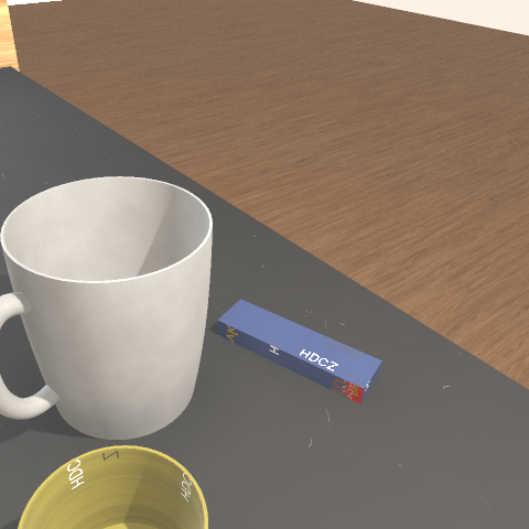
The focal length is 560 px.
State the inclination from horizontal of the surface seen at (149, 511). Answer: 84 deg
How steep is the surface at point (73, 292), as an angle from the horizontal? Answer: 90 deg
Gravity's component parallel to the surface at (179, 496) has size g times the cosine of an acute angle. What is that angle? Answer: 6 deg
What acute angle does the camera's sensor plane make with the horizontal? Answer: 56 deg
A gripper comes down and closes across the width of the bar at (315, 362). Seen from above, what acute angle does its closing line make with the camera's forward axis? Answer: 31 deg
